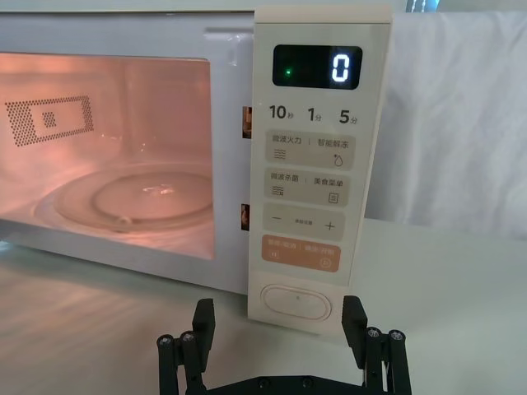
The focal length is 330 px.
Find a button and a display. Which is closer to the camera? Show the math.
Button: at (295, 302), depth: about 26.2 cm
Display: at (317, 67), depth: about 19.5 cm
Depths: 19.5 < 26.2
Closer to the camera: display
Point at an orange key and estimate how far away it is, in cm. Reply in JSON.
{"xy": [300, 254], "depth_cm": 24.4}
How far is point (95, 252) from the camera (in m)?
0.339
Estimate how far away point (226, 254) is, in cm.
26.5
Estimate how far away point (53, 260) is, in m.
0.372
